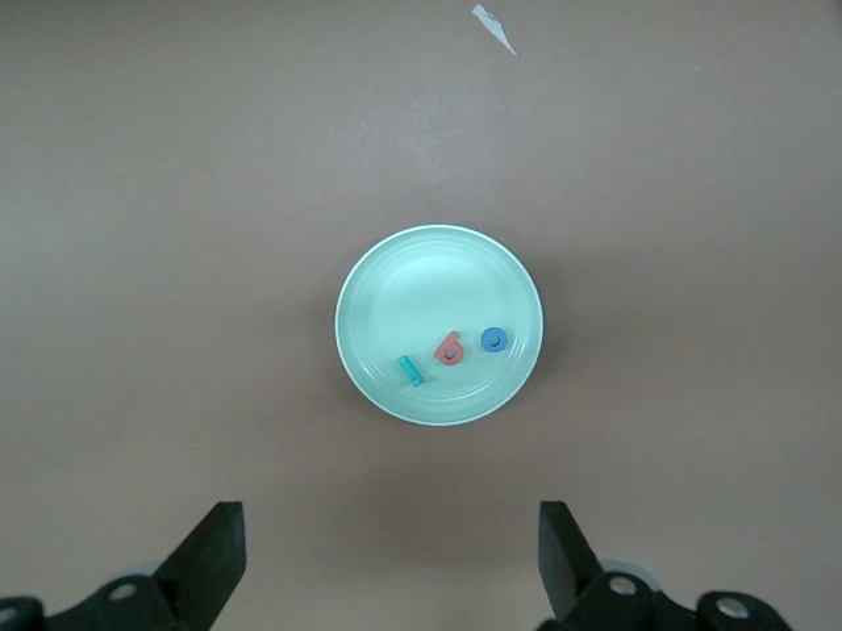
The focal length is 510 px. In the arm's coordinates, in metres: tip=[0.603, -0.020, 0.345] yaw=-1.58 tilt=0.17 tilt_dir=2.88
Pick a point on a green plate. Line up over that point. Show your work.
Green plate: pixel (434, 281)
Going straight down, the gripper lands at: (429, 294)
Offset right in the picture ≈ 0.006 m
Offset up in the picture ≈ 0.012 m
Picture right, in the arm's axes = (cos(yaw), sin(yaw)) = (cos(-1.58), sin(-1.58)) = (-0.009, -1.000)
Picture up, in the arm's axes = (-sin(yaw), cos(yaw)) = (1.000, -0.009)
Move = offset right × picture right + offset up × picture up = 0.006 × (-0.009, -1.000) + 0.012 × (1.000, -0.009) = (0.012, -0.006) m
Target = tip + move = (0.603, -0.020) + (0.012, -0.006) = (0.615, -0.026) m
Distance to move = √(0.012² + (-0.006)²) = 0.013 m
Lined up already (within 0.02 m)? 0.013 < 0.02, so yes
